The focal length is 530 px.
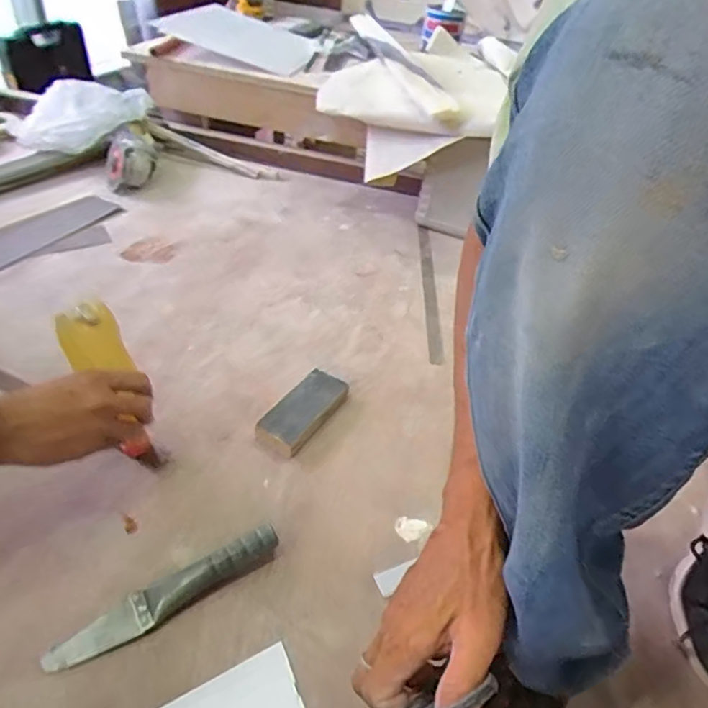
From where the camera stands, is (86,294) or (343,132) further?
(343,132)

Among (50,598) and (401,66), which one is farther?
(401,66)

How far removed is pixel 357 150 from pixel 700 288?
1.117m

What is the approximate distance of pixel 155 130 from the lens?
1171 mm

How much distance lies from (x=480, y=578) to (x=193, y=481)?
1.158 feet

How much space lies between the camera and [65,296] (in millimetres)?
796

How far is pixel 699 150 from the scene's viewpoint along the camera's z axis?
13.6cm

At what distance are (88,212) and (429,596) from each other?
0.975 meters

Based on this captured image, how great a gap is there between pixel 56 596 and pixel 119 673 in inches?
3.65

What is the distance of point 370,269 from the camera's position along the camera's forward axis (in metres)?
0.923

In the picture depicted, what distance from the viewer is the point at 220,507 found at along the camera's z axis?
0.545 meters

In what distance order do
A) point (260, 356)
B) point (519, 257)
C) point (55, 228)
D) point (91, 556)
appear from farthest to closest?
point (55, 228), point (260, 356), point (91, 556), point (519, 257)

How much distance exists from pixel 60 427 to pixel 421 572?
33.0 centimetres

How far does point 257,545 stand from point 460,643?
10.06 inches

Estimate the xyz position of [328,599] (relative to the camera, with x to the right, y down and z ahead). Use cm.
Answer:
(-2.4, 22.8, 48.8)

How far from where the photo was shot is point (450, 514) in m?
0.348

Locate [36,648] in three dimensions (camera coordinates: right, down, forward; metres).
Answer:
(-0.262, 0.243, 0.434)

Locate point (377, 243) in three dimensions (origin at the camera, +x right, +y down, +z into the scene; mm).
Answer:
(44, -208, 991)

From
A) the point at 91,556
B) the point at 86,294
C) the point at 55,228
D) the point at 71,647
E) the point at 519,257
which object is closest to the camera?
the point at 519,257

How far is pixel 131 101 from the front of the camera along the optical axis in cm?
118.4

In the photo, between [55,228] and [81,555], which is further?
[55,228]

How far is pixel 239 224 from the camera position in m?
1.005

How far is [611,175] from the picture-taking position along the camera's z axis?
148 millimetres
